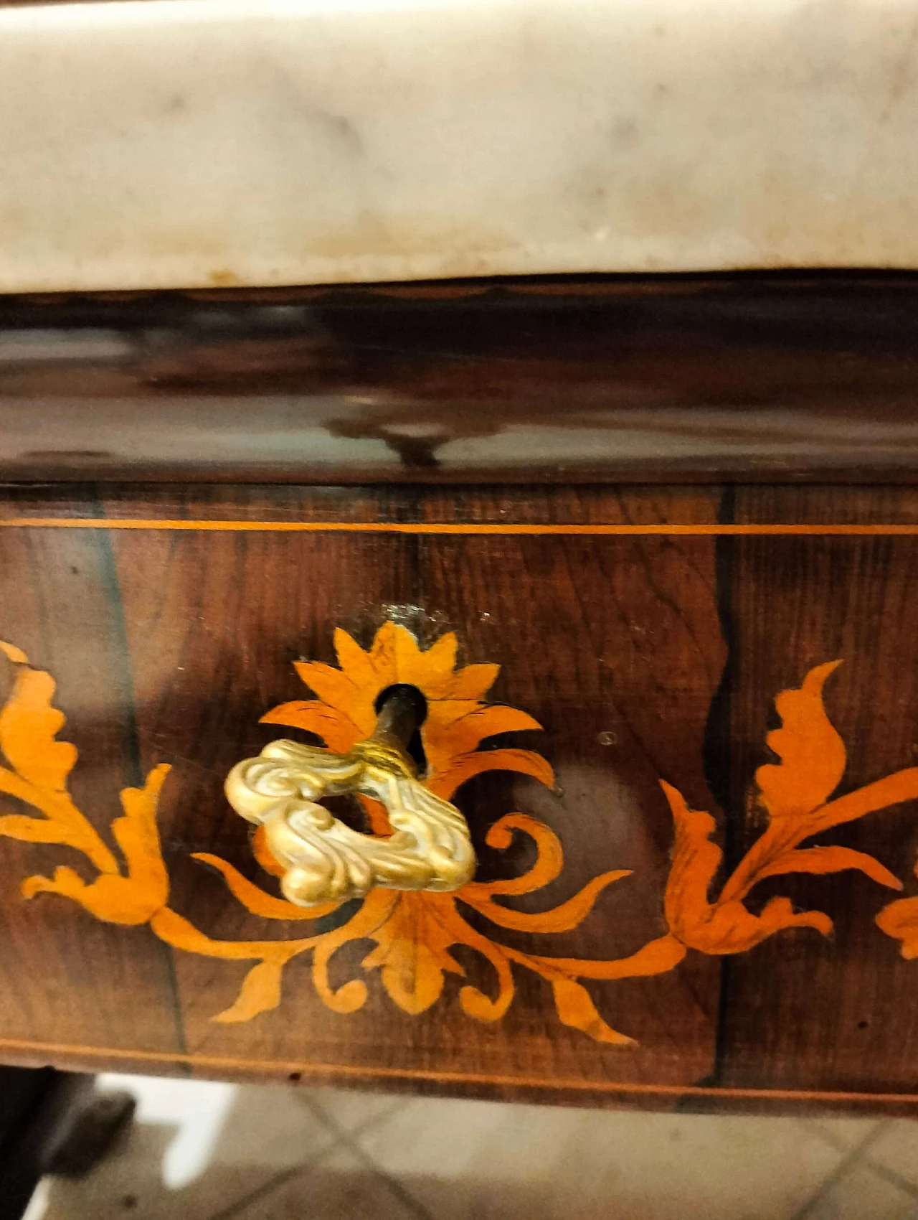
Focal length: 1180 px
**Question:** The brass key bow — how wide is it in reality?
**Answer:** ~3.5 cm

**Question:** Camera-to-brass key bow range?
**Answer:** ~16.1 cm

